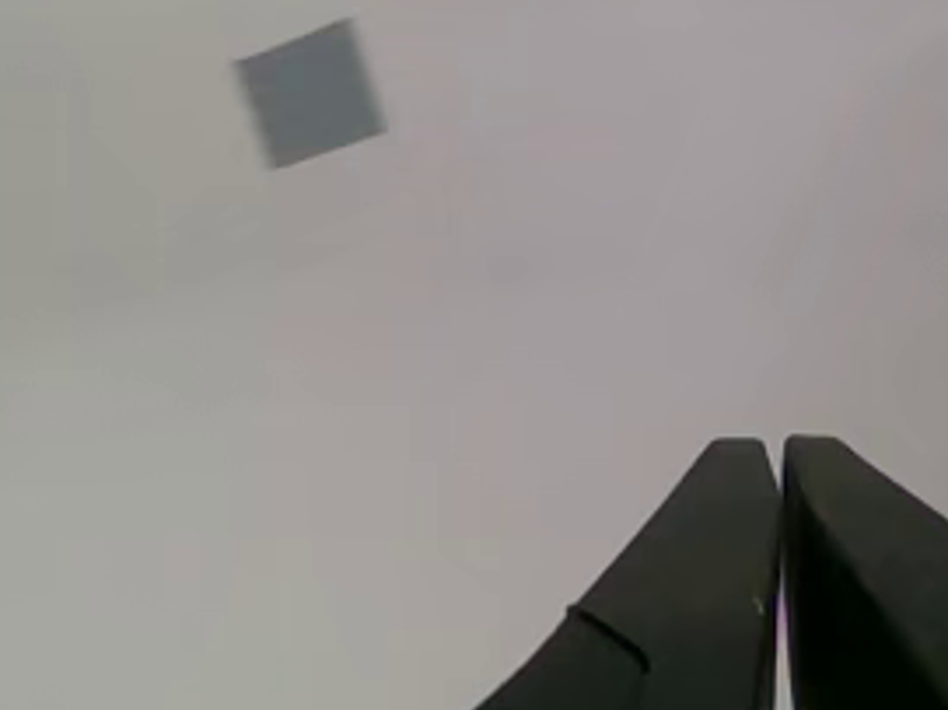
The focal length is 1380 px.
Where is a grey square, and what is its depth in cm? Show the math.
Pixel: (306, 85)
Edges: (291, 38), (329, 147)
Apparent span = sqrt((329 - 291)^2 + (147 - 38)^2) = 115 px
Actual span: about 2.2 cm
Distance = focal length * actual span / apparent span = 1380 * 2.2 / 115 = 26.4 cm
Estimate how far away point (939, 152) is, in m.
0.26
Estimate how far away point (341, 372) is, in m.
0.25
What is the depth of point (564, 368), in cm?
25.3
